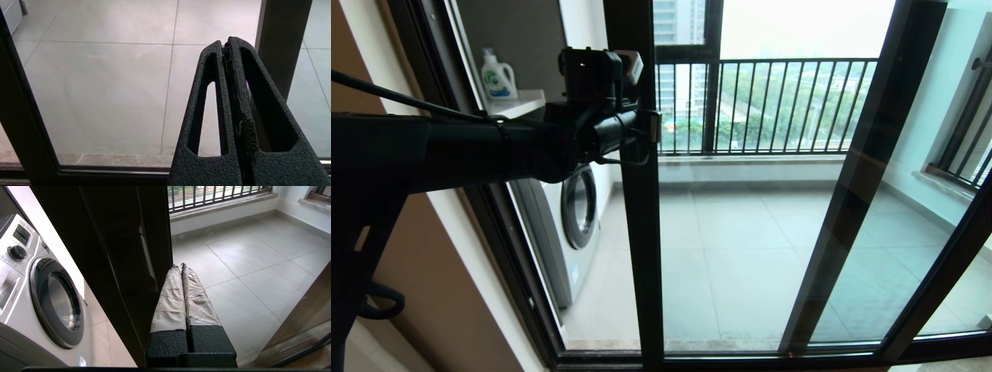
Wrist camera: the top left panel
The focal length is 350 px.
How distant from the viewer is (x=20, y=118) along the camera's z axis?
798 mm

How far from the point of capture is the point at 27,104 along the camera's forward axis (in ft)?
2.518

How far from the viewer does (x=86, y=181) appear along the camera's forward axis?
0.968 meters

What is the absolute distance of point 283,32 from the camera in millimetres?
615

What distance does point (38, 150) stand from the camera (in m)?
0.876

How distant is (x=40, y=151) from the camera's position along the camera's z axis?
879 millimetres

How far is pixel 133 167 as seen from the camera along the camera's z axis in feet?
3.166

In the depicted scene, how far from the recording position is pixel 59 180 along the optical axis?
0.964 metres
